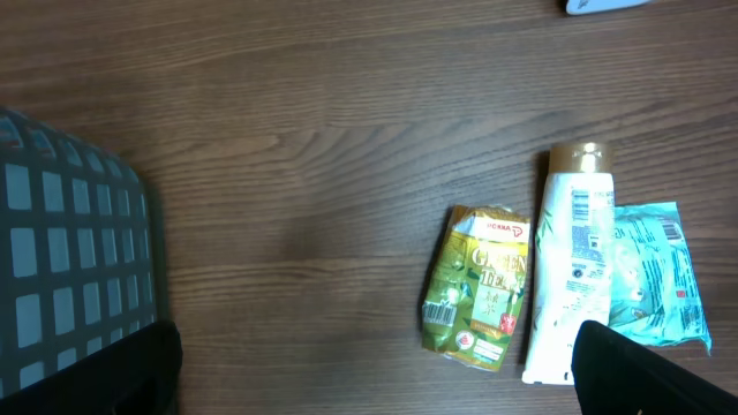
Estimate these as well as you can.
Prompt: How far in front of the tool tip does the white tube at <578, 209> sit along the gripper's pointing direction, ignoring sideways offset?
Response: Looks like 202 mm.

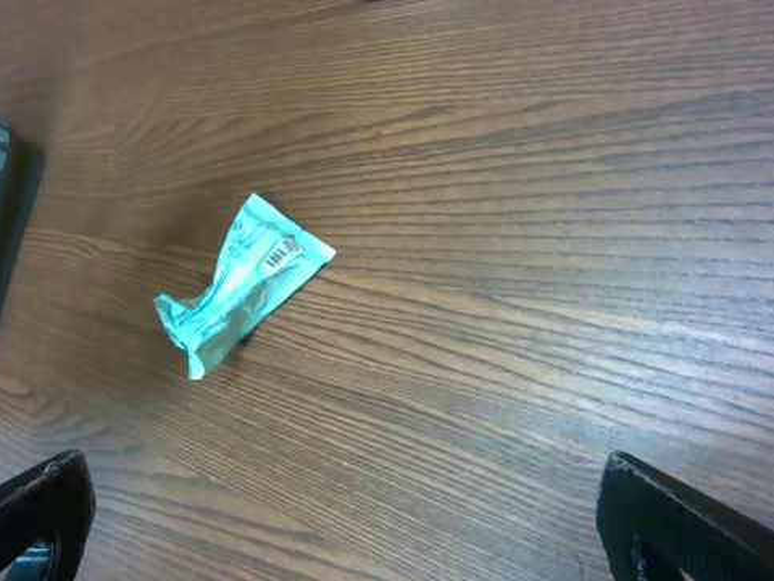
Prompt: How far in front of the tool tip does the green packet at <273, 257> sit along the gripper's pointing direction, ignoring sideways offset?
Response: Looks like 257 mm.

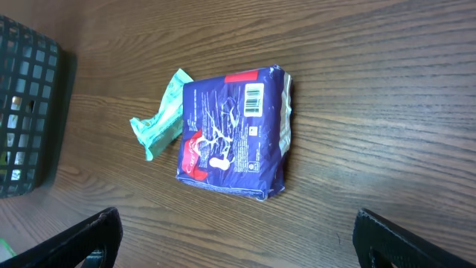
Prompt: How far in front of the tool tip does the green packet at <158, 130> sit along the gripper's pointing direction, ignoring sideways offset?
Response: Looks like 239 mm.

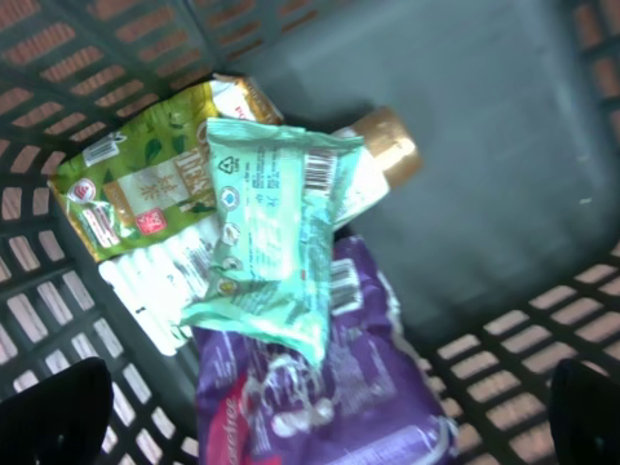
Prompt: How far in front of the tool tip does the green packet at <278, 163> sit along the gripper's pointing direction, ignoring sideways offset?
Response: Looks like 143 mm.

